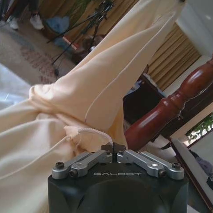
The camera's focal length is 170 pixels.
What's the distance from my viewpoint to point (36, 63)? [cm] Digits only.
219.6

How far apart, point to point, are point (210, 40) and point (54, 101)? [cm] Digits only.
477.9

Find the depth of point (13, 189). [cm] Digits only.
21.7

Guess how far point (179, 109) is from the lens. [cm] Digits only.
65.3

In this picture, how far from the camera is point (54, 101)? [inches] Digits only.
13.6

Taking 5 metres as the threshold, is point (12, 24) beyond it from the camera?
nope

